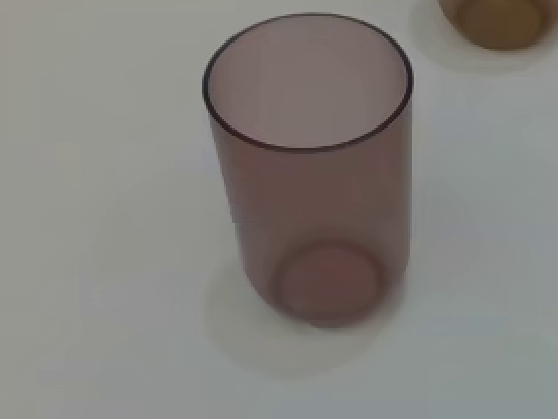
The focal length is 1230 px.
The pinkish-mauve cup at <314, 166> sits 37.6 cm from the camera.
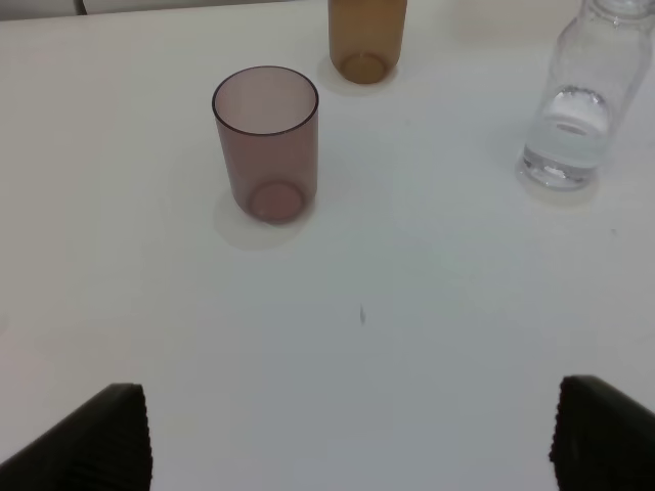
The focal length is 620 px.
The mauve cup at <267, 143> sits 37.6 cm from the camera.
